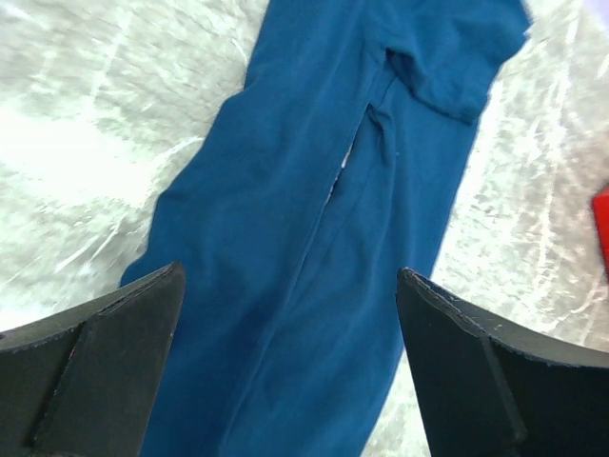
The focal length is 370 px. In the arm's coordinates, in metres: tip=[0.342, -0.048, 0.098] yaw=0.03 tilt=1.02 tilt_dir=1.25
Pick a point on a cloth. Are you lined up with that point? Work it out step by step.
Cloth: pixel (286, 349)
Where the gripper would land if lowered straight down: (228, 266)
Offset right in the image ≈ 0.041 m
Offset up in the image ≈ -0.054 m
Image right, in the arm's axes = (cos(yaw), sin(yaw)) = (cos(0.03), sin(0.03)) = (1.000, 0.030)
Image up, in the arm's axes = (-sin(yaw), cos(yaw)) = (-0.030, 1.000)
Move = offset right * image right + offset up * image up = 0.041 * (1.000, 0.030) + (-0.054) * (-0.030, 1.000) = (0.043, -0.053) m
Target = tip + move = (0.342, -0.048) + (0.043, -0.053) = (0.385, -0.101) m
Length of the move = sqrt(0.043^2 + (-0.053)^2) = 0.068 m
Lined up (within 0.02 m)? 0.068 >= 0.02, so no
